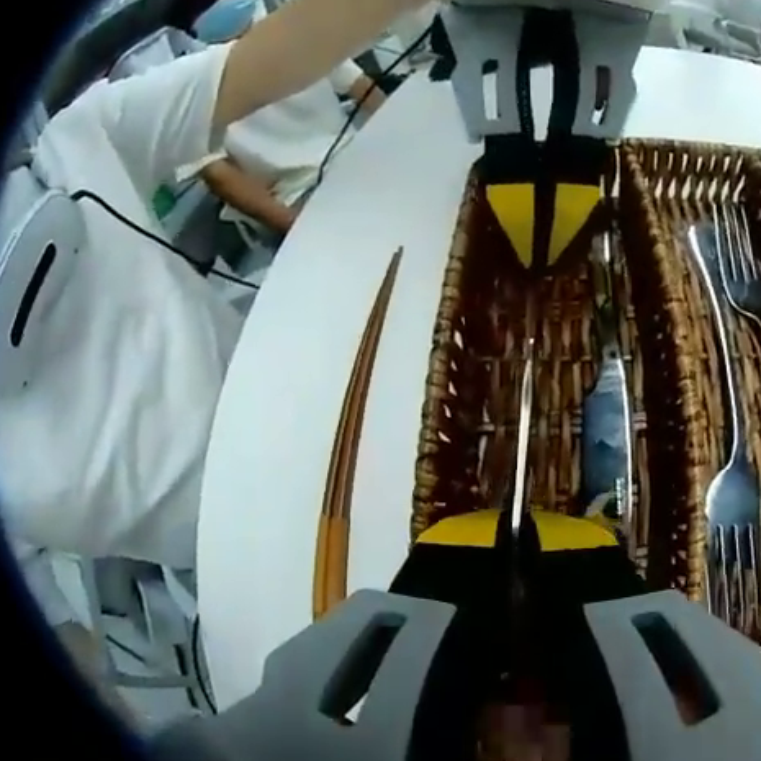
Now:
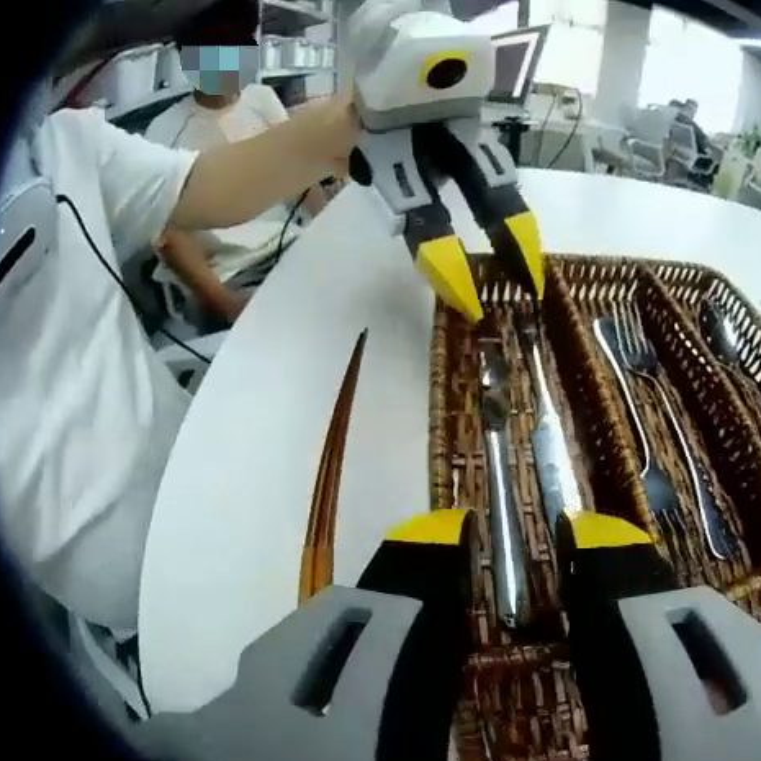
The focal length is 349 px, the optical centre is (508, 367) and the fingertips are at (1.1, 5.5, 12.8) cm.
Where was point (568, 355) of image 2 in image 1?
[645, 282]
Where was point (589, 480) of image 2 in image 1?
[649, 465]
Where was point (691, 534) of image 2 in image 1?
[760, 560]
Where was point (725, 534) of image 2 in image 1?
out of view
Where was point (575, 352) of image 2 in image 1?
[653, 281]
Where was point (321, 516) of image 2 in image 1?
[336, 489]
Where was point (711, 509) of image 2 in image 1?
out of view
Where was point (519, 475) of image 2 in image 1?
[560, 450]
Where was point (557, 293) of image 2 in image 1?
[634, 191]
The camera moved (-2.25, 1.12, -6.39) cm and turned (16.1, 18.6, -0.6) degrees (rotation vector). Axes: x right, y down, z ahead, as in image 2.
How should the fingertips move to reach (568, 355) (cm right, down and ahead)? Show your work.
In image 1: (645, 282)
Lens distortion: too large to triangulate
Depth by eye ≈ 20.9 cm
Right of the camera = (x - centre x) · depth / focal length = (568 - 508) · 20.9 / 349 = 3.6 cm
Down from the camera = (y - centre y) · depth / focal length = (355 - 367) · 20.9 / 349 = -0.7 cm
Offset = (right, down, depth) - fingertips = (3.6, -0.7, 20.9) - (1.1, 5.5, 12.8) = (2.5, -6.2, 8.1) cm
Would the fingertips close on that exact spot? no
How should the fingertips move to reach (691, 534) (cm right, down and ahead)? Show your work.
In image 1: (760, 560)
Lens distortion: too large to triangulate
Depth by eye ≈ 15.3 cm
Right of the camera ≈ 9.8 cm
Down from the camera ≈ 9.0 cm
Offset = (right, down, depth) - fingertips = (9.8, 9.0, 15.3) - (1.1, 5.5, 12.8) = (8.7, 3.5, 2.5) cm
Would the fingertips close on that exact spot? no
